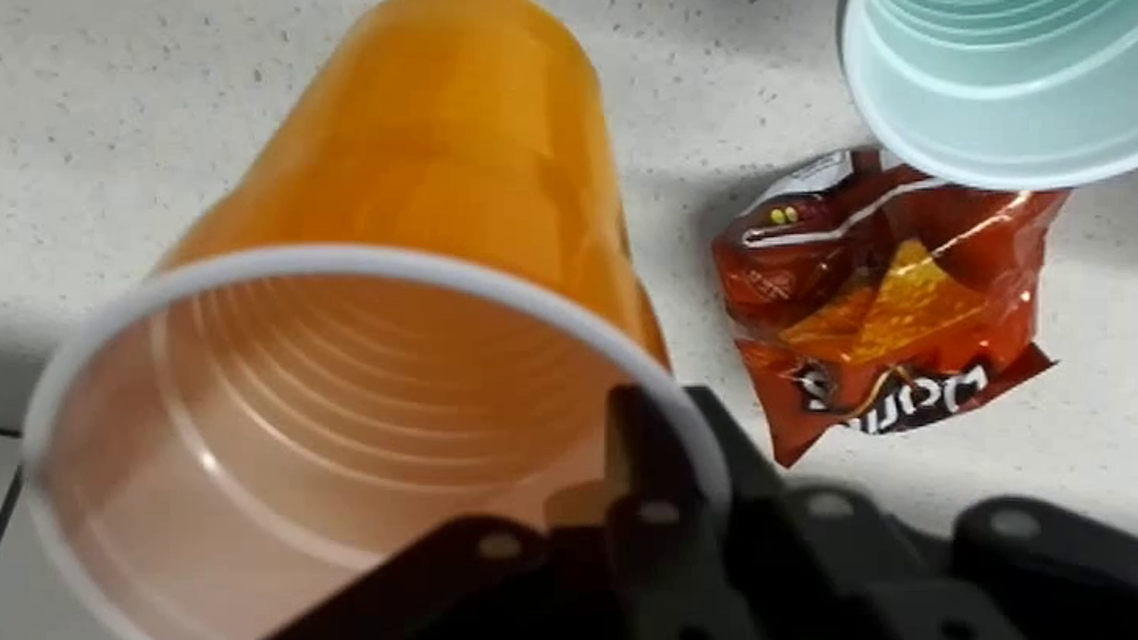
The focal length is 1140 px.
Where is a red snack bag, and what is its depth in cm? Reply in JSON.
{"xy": [892, 291], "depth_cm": 36.7}
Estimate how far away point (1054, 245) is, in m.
0.42
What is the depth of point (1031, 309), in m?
0.40
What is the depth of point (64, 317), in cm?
48.6
